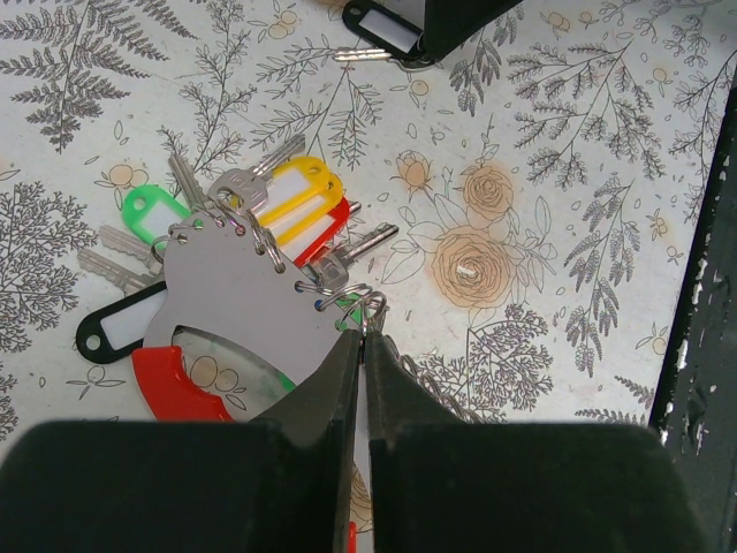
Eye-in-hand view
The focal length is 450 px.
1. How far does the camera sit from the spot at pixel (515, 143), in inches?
Roughly 9.1 in
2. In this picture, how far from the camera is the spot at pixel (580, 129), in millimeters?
Roughly 240 mm
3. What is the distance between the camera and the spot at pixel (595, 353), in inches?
Roughly 8.4 in
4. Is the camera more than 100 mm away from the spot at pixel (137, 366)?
Yes
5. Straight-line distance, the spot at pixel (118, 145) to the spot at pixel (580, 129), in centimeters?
Roughly 23.1 cm
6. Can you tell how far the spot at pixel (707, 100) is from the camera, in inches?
Roughly 10.2 in
